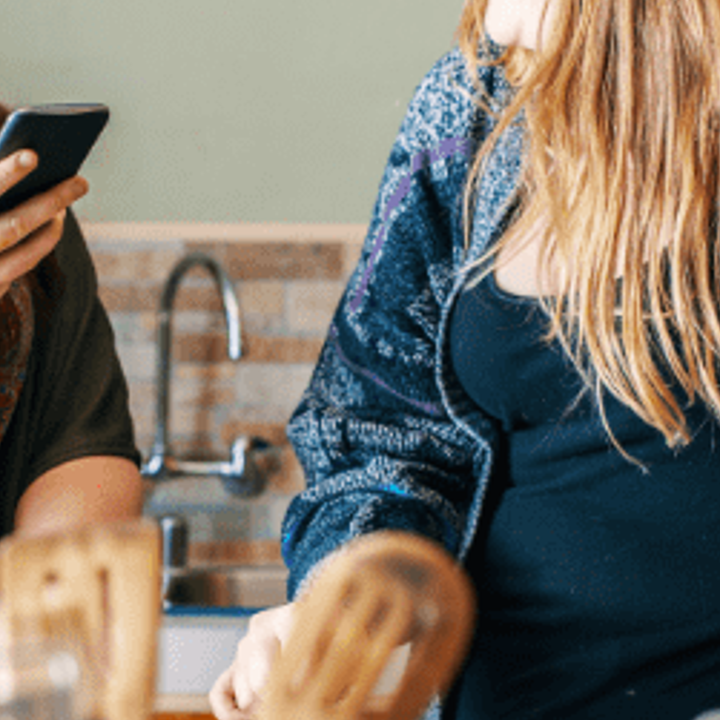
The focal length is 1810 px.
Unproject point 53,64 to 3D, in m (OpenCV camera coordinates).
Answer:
(-0.48, -0.47, 2.84)

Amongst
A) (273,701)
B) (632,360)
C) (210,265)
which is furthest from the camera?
(210,265)

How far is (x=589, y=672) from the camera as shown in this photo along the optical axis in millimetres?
1302

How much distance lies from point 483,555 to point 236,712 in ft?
1.04

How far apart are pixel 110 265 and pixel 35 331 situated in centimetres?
129

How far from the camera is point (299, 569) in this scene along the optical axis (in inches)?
52.3

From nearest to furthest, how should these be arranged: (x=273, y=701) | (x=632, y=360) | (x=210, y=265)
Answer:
(x=273, y=701) → (x=632, y=360) → (x=210, y=265)

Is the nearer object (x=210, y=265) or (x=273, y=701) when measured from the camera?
(x=273, y=701)

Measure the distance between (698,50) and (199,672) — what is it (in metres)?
1.26

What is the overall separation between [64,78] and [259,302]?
48 cm

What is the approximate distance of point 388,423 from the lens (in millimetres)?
1389

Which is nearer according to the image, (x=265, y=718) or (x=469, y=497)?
(x=265, y=718)

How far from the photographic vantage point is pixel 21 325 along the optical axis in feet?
4.79

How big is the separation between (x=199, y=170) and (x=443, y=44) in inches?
16.8

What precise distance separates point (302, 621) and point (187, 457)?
224 centimetres

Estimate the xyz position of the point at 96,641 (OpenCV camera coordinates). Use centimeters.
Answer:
(-8, 8, 52)

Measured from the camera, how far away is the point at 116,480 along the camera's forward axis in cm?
148

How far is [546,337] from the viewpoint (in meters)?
1.30

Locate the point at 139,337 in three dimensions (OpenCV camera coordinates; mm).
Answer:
(-341, -35, 2774)

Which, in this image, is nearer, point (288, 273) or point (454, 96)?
point (454, 96)

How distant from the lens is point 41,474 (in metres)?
1.46

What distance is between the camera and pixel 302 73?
2837 mm

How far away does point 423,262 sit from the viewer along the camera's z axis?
1.40m
